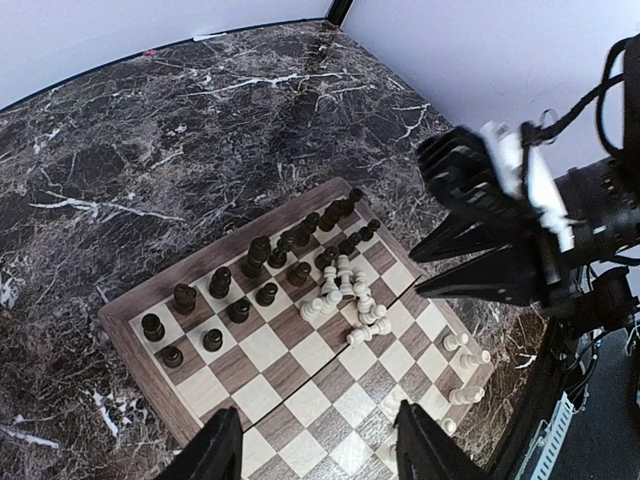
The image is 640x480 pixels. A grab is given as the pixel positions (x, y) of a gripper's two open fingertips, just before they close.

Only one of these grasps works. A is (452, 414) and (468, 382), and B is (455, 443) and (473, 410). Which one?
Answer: A

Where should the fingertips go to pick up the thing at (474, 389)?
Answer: [[458, 379], [462, 414]]

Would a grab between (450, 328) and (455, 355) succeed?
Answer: Yes

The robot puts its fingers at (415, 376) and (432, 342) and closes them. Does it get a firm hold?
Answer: No

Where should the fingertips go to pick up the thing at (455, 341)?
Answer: [[440, 335], [461, 348]]

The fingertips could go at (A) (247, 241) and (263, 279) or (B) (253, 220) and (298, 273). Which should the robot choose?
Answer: A

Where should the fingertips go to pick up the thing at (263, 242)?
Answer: [[252, 231], [258, 290]]

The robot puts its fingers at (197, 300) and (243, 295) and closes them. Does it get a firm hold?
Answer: No

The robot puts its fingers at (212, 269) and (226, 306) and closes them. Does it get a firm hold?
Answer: Yes

